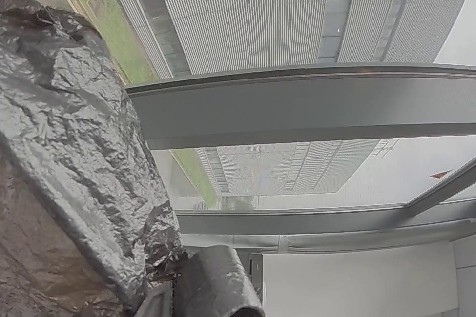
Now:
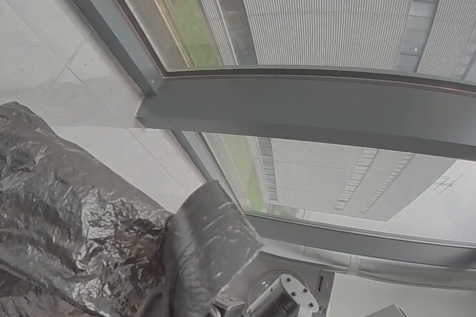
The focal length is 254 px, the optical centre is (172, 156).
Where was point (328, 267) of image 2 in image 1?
[257, 249]
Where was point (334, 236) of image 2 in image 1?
[253, 221]
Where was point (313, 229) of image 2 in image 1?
[232, 218]
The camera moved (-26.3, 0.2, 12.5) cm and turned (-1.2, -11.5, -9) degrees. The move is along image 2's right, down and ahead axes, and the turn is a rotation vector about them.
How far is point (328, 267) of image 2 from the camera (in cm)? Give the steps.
Same point in image 1: (257, 249)
Lens distortion: too large to triangulate
Depth by eye ≈ 175.1 cm
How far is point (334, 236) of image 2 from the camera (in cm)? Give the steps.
Same point in image 1: (253, 221)
Lens distortion: too large to triangulate
Depth by eye ≈ 157.6 cm
